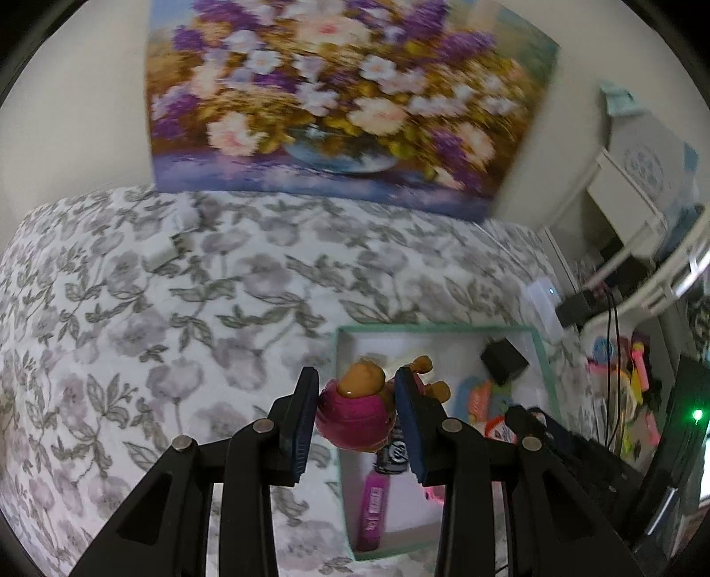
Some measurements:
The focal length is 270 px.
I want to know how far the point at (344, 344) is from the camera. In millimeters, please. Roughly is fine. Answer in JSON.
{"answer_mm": 285}

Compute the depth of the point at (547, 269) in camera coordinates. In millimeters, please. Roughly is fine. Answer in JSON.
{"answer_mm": 461}

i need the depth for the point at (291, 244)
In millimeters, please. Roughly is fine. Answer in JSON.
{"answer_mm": 342}

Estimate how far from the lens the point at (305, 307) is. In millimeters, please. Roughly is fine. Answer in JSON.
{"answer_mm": 301}

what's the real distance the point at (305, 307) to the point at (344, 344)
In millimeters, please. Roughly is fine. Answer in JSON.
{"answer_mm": 61}

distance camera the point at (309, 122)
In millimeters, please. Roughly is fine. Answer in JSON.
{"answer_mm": 309}

